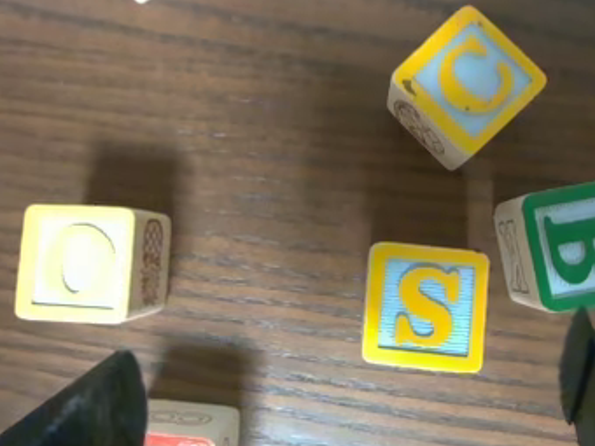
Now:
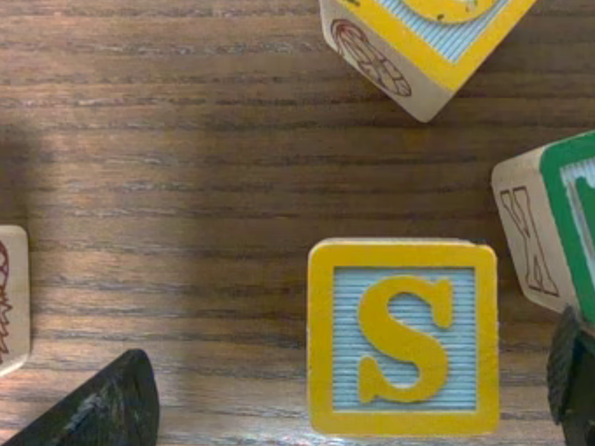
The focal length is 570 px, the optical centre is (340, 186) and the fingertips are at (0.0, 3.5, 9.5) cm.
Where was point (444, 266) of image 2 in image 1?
[456, 264]
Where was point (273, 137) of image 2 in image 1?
[347, 171]
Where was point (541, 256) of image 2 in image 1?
[520, 267]
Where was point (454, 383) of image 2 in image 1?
[456, 337]
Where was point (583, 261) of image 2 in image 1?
[544, 269]
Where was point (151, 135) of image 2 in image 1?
[262, 162]
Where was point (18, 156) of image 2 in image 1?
[168, 168]
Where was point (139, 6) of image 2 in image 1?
[261, 73]
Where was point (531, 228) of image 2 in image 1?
[515, 248]
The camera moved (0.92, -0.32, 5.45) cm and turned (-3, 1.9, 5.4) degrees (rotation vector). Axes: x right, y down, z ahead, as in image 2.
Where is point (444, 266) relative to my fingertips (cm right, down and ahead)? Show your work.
Same point in image 1: (456, 264)
Lens distortion: small
Corrected for the turn = (456, 264) rotated by (3, -1.9, -5.4) degrees = (441, 223)
Parallax in y = 223 - 266 = -43 px
Pixels from centre = 223 - 186 = 37 px
Depth = (focal length * move down - pixels from centre * move ahead) / parallax = (570 * (-0.32) - 37 * 5.45) / (-43) = (-182.4 - 201.65) / (-43) = -384.05 / (-43) = 8.9 cm
Right of the camera = (x - centre x) * depth / focal length = (444 - 340) * 8.9 / 570 = 1.6 cm
Down from the camera = (y - centre y) * depth / focal length = (266 - 186) * 8.9 / 570 = 1.2 cm
From the fingertips = (right, down, depth) - fingertips = (1.6, 1.2, 8.9) - (0.0, 3.5, 9.5) = (1.6, -2.3, -0.6) cm
Is that point where the fingertips would close? no
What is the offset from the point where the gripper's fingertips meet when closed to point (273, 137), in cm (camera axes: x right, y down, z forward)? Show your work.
Same point in image 1: (347, 171)
Lens distortion: small
Corrected for the turn = (347, 171) rotated by (3, -1.9, -5.4) degrees = (325, 141)
Parallax in x = 325 - 273 = 52 px
Pixels from centre = 325 - 340 = -15 px
Depth = (focal length * move right - pixels from centre * move ahead) / parallax = (570 * 0.92 - (-15) * 5.45) / 52 = (524.4 - (-81.75)) / 52 = 606.15 / 52 = 11.7 cm
Right of the camera = (x - centre x) * depth / focal length = (273 - 340) * 11.7 / 570 = -1.4 cm
Down from the camera = (y - centre y) * depth / focal length = (137 - 186) * 11.7 / 570 = -1.0 cm
From the fingertips = (right, down, depth) - fingertips = (-1.4, -1.0, 11.7) - (0.0, 3.5, 9.5) = (-1.4, -4.5, 2.2) cm
Is that point where the fingertips would close? no
